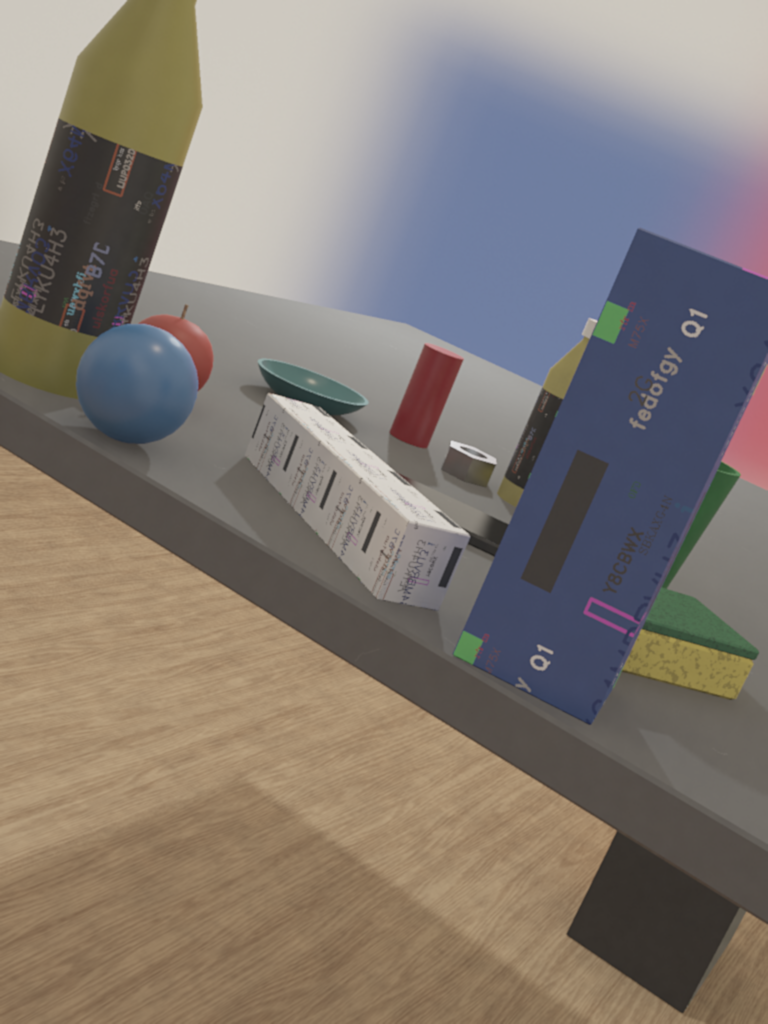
estimated 3D distance, pixel (277, 719) to the cylinder located at (426, 395):
1761 millimeters
the bowl located at (312, 384) camera depth:
1014 millimeters
lens-to-pixel (277, 719) distance:
2630 millimeters
